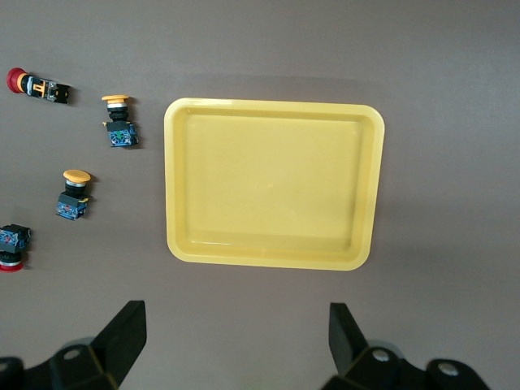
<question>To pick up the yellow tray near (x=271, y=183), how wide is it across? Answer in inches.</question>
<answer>For the yellow tray near (x=271, y=183), the width is 13.2 inches.</answer>
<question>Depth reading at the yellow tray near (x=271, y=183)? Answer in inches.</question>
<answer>Relative to the camera, the yellow tray near (x=271, y=183) sits at a depth of 20.6 inches.</answer>
